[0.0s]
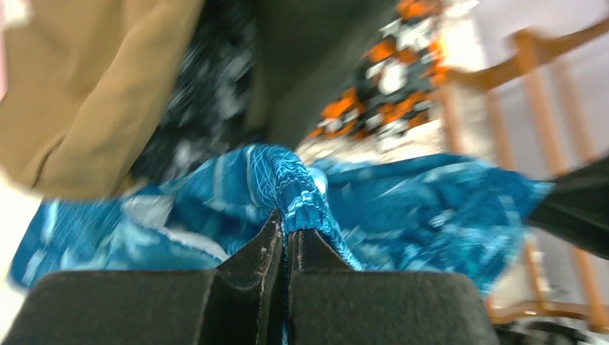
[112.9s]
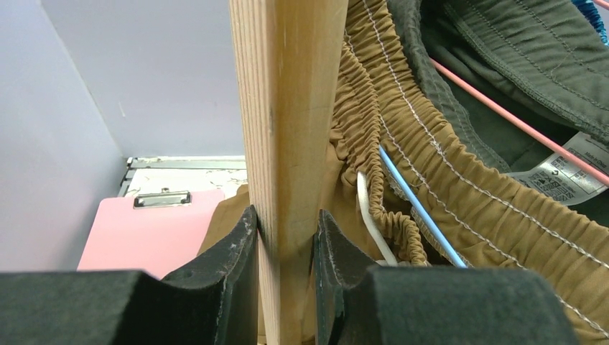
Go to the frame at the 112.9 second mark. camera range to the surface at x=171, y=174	61.0 centimetres
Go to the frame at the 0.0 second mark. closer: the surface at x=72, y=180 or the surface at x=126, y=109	the surface at x=126, y=109
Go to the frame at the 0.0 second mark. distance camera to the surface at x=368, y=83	43.8 centimetres
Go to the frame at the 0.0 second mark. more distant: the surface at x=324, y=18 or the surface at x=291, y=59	the surface at x=291, y=59
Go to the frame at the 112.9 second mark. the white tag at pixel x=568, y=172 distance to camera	16.3 centimetres
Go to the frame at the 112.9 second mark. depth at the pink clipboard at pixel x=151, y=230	51.7 centimetres
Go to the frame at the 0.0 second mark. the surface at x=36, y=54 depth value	32.3 centimetres
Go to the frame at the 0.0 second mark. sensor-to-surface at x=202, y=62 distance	32.5 centimetres
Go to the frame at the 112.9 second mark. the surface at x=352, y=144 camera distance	17.4 centimetres
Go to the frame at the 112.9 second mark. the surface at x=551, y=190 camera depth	16.7 centimetres
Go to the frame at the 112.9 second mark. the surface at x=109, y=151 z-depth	59.4 centimetres
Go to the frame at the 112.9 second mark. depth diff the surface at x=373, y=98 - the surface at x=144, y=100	-37.7 centimetres
